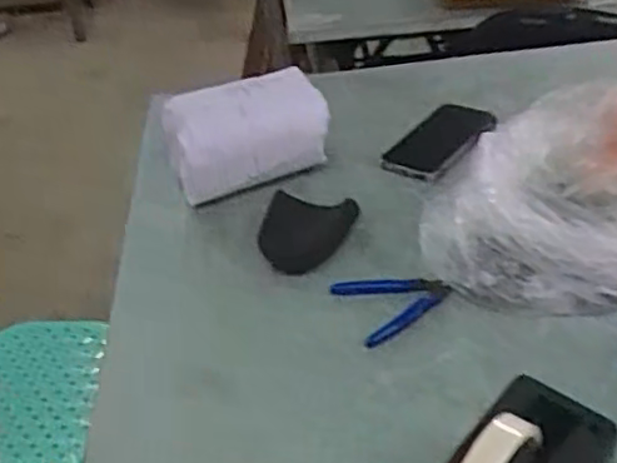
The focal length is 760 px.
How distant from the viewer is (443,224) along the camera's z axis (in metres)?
0.779

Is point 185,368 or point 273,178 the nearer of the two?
point 185,368

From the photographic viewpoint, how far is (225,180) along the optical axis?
0.898 meters

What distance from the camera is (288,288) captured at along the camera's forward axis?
79.2cm

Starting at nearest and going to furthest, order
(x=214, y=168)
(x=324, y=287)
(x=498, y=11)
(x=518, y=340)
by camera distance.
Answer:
1. (x=518, y=340)
2. (x=324, y=287)
3. (x=214, y=168)
4. (x=498, y=11)

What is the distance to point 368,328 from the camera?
0.719m

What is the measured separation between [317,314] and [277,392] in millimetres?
104

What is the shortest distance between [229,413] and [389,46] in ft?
4.344

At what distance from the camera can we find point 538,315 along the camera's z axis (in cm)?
70.7

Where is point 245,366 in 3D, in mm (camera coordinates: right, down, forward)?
(-58, 124, 702)

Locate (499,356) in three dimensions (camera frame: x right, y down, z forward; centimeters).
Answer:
(17.1, 11.1, 67.9)

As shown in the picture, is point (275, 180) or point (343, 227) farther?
point (275, 180)

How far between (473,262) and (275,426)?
246mm

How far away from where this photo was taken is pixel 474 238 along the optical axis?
28.77 inches

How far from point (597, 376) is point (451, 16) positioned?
1281 millimetres

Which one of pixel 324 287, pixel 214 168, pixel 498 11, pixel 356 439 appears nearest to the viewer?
pixel 356 439

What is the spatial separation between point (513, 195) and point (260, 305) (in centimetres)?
27.1

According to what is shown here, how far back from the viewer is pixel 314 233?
33.16 inches

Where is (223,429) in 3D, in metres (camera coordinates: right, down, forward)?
(-0.073, 0.169, 0.649)

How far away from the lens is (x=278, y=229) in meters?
0.860

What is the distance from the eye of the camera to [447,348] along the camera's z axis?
2.279 feet

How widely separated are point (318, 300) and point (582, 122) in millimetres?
355
